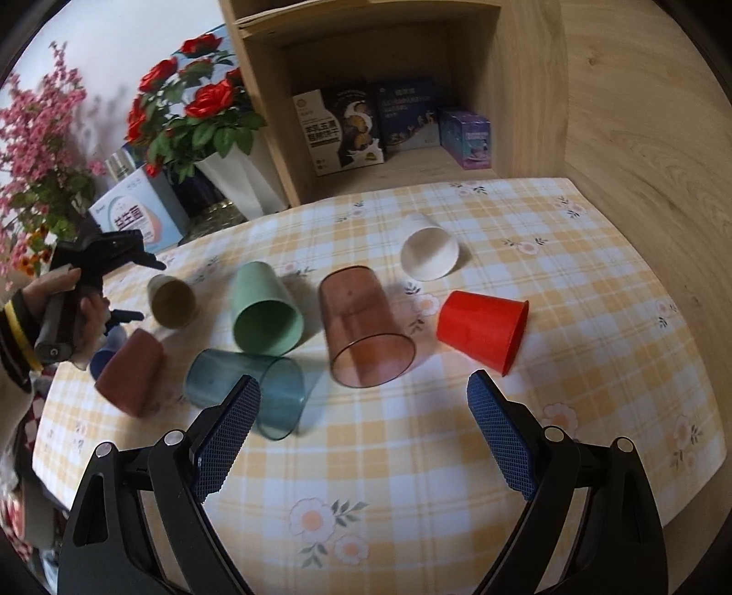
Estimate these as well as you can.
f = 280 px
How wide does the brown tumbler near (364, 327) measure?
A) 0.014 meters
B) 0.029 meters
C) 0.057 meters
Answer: C)
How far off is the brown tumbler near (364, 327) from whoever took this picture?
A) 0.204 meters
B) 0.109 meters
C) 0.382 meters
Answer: A)
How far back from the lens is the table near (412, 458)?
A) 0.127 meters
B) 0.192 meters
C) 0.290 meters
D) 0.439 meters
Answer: B)
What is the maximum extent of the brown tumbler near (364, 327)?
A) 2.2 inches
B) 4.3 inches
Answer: B)
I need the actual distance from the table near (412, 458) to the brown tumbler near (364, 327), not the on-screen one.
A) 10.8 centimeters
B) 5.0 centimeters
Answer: A)
